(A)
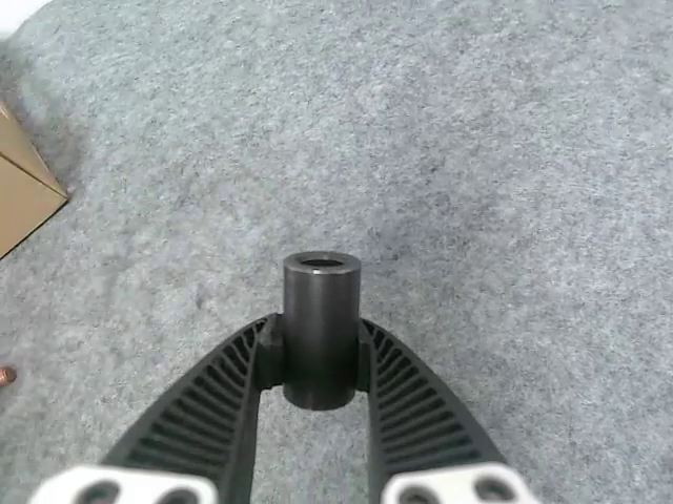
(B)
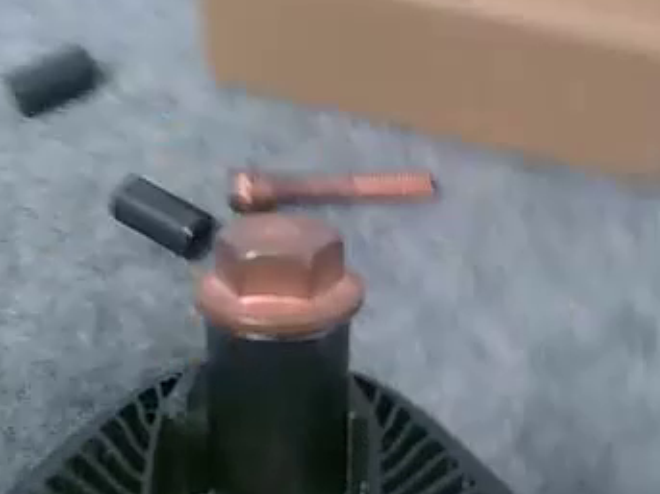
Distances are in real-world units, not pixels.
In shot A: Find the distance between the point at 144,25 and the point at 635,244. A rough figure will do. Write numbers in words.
Fourteen inches.

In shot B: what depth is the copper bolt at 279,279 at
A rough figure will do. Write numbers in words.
Four inches.

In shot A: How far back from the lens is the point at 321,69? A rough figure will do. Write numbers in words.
Twelve inches.

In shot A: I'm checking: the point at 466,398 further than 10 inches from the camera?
No.

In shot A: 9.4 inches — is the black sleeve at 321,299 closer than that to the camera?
Yes.

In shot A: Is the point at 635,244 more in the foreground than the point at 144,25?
Yes.

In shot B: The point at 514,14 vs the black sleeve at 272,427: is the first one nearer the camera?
No.

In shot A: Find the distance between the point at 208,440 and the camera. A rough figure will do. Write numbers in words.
Three inches.

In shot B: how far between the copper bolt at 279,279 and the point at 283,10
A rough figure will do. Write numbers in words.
Nine inches.

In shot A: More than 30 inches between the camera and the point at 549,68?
No.

